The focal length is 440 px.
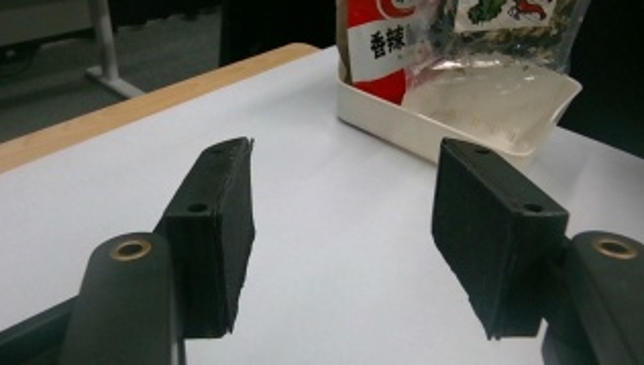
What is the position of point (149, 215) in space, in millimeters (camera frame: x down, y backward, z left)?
(26, -354, 139)

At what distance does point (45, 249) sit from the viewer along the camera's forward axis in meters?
0.310

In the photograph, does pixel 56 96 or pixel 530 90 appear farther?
pixel 56 96

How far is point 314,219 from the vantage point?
37.8 cm

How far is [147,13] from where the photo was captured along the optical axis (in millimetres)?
2446

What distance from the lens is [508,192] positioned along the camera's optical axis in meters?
0.085

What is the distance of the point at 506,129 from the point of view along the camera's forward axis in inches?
21.02

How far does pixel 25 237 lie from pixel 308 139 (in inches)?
10.89

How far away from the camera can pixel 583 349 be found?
70 mm

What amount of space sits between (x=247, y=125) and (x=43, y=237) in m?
0.235

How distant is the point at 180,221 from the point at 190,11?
113.48 inches

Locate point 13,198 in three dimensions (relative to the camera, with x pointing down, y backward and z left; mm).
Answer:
(13, -347, 247)

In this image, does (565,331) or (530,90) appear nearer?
(565,331)

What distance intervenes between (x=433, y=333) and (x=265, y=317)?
114 millimetres

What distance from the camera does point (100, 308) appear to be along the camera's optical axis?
0.060 meters

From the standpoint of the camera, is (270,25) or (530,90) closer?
(530,90)

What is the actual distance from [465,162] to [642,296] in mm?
42

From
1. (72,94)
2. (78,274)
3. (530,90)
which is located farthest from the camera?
(72,94)

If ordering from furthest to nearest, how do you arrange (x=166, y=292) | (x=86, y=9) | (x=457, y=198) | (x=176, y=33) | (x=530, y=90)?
1. (x=176, y=33)
2. (x=86, y=9)
3. (x=530, y=90)
4. (x=457, y=198)
5. (x=166, y=292)

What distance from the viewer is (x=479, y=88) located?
1.739 feet

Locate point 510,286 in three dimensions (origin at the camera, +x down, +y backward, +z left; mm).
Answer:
(19, -82, -35)

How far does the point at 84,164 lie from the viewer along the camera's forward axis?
1.299 ft

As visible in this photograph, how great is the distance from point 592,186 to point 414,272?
0.271 meters
